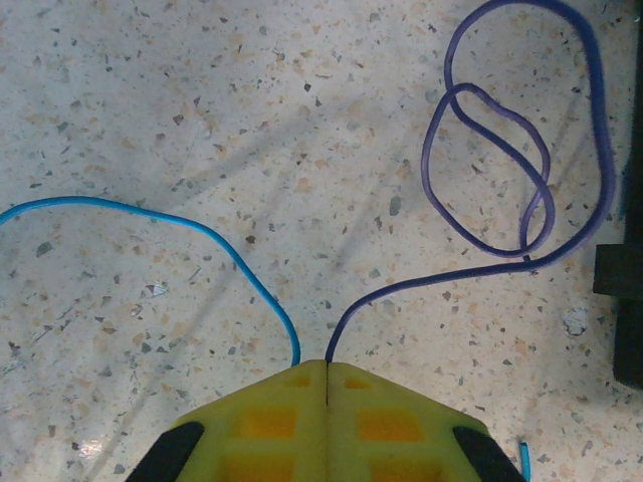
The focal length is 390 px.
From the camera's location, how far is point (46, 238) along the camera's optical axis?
0.10 meters

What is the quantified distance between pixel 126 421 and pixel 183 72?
9.5 cm

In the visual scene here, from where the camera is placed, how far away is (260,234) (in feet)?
0.35

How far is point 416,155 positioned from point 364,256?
33mm

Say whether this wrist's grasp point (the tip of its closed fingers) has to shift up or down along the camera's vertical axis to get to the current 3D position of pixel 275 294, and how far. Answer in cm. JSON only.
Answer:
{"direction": "up", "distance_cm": 1.9}

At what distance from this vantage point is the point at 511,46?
115mm

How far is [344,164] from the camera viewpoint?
4.31 inches

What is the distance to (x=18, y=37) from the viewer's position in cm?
10.3

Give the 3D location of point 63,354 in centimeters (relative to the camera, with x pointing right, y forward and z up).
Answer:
(-6.8, 10.2, -3.0)

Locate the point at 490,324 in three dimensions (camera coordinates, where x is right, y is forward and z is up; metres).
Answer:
(0.049, 0.112, -0.024)

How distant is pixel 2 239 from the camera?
101mm

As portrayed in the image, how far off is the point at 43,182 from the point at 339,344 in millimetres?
90

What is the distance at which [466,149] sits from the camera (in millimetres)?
113

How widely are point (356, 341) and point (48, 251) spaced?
86 millimetres

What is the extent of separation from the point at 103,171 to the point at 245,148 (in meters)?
0.04

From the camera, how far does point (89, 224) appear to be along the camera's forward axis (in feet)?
0.34

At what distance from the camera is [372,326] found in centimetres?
10.9

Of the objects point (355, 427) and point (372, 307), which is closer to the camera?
point (355, 427)

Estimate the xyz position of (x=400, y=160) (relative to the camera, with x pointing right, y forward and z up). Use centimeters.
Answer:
(2.2, 11.1, 2.3)

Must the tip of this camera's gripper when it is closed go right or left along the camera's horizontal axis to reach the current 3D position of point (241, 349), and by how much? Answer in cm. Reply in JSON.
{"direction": "left", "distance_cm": 2.3}

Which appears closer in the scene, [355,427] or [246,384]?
[355,427]

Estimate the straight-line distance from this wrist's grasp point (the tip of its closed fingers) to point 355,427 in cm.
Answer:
2.9

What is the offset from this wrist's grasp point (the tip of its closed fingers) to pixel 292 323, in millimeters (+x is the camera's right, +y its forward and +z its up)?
(-9, 14, 12)

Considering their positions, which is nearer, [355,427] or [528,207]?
[355,427]

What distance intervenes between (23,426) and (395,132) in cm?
12.6
